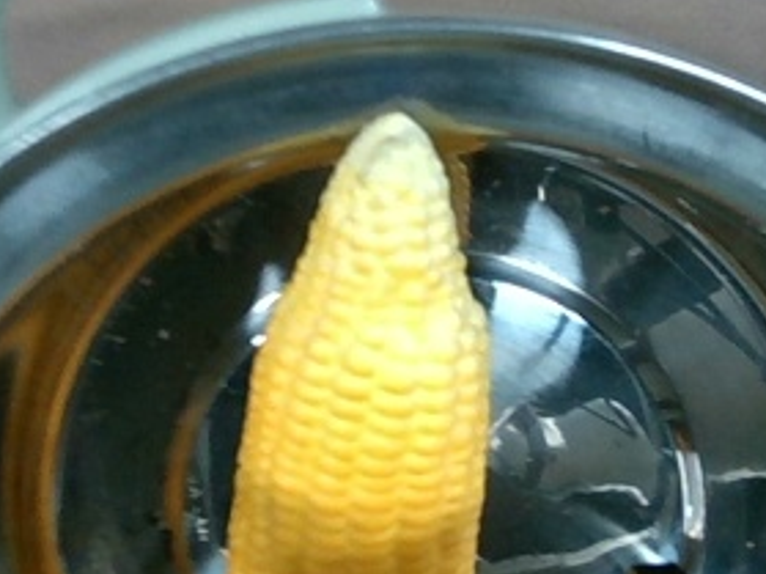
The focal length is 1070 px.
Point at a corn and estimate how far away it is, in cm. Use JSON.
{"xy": [358, 465], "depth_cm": 16.2}
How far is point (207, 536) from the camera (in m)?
0.273
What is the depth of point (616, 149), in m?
0.161
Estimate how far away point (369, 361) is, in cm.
15.9
